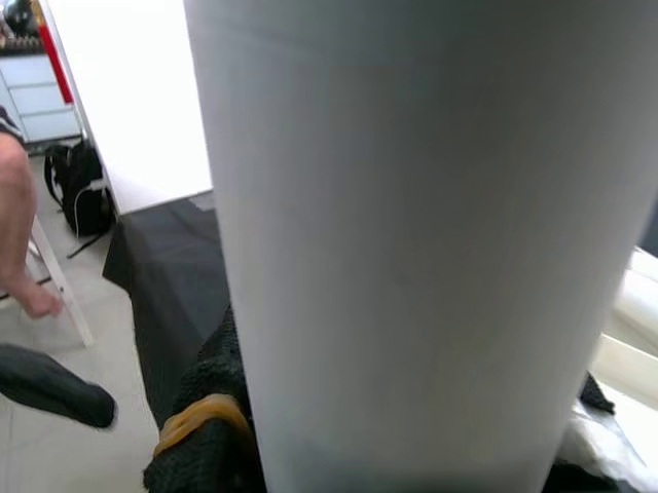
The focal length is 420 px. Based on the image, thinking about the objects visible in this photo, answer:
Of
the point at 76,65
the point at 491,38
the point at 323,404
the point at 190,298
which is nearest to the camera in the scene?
the point at 491,38

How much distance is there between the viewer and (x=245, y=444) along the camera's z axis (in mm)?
64

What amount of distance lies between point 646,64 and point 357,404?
0.161 ft

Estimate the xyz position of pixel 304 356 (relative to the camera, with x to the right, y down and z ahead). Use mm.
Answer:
(-3, 15, 55)

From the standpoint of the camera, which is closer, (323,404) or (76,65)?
(323,404)

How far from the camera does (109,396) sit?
0.18 metres

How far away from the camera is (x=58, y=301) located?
977 mm

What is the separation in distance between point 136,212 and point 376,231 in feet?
2.22

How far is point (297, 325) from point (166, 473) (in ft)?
0.10

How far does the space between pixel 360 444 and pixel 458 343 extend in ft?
0.07

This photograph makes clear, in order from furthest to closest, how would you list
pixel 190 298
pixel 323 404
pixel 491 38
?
pixel 190 298 > pixel 323 404 > pixel 491 38

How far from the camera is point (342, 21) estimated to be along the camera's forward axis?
38 millimetres

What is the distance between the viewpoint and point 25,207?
0.89m

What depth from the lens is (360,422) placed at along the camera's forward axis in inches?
2.25

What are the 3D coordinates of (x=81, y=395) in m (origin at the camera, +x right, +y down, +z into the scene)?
(-0.104, 0.065, 0.175)

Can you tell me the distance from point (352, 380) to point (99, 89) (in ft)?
3.22

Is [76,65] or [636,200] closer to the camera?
[636,200]

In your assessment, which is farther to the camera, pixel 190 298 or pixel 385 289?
pixel 190 298

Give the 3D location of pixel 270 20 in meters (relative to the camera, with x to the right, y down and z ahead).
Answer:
(-0.005, -0.021, 0.040)

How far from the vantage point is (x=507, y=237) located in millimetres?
43

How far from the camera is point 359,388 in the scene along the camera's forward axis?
2.14 inches

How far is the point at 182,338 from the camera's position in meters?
0.40

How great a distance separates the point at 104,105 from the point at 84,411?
86.1 cm
